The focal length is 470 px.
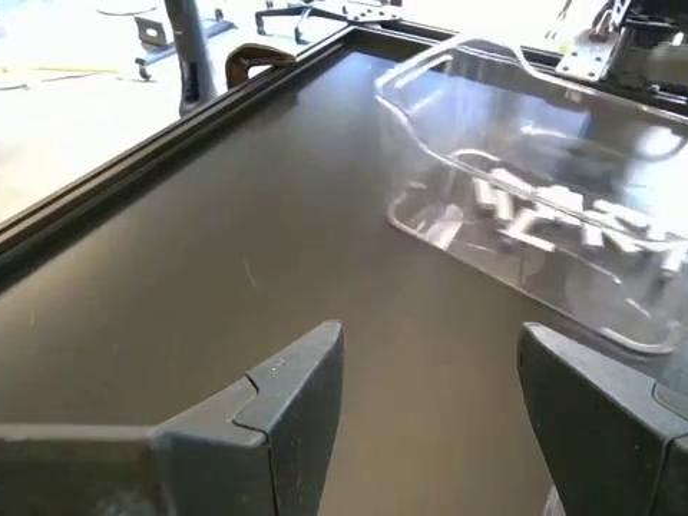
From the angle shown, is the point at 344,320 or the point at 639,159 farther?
the point at 639,159

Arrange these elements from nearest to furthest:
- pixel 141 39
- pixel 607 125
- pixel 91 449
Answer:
pixel 91 449
pixel 607 125
pixel 141 39

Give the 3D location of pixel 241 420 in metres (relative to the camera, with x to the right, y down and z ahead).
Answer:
(-0.013, 0.021, 0.062)

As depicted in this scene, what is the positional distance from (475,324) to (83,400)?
24.0 cm

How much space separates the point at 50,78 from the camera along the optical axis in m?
2.699

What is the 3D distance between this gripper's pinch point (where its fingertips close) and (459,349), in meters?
0.194

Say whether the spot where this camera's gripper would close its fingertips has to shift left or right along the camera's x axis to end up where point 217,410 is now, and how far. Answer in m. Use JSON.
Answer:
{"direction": "left", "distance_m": 0.035}

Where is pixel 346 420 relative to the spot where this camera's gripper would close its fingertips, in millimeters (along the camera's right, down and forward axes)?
(-16, 71, 150)

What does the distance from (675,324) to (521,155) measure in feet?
0.773

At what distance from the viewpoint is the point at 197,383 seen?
0.911ft

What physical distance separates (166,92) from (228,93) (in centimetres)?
232.5

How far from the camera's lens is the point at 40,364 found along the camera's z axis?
28.9cm

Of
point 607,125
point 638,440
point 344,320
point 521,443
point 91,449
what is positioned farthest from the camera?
point 607,125

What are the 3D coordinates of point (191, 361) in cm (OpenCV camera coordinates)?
(-9.3, 6.3, 28.8)

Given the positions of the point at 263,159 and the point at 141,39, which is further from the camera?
the point at 141,39

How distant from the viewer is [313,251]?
355 mm

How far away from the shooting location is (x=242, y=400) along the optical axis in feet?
0.224

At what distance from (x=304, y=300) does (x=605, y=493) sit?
26.4cm

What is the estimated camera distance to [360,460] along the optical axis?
242 millimetres

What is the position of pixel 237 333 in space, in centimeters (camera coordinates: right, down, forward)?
(-6.8, 4.8, 30.3)

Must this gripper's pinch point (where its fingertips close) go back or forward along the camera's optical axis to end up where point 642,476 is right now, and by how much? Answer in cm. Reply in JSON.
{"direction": "back", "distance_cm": 5.1}

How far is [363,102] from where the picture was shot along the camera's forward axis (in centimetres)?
52.9

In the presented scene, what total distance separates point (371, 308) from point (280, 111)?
0.958 feet

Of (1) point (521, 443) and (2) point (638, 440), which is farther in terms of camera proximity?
(1) point (521, 443)

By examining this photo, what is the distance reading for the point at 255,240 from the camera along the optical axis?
365 millimetres

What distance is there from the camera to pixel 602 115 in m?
0.495

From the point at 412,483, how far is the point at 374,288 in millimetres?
134
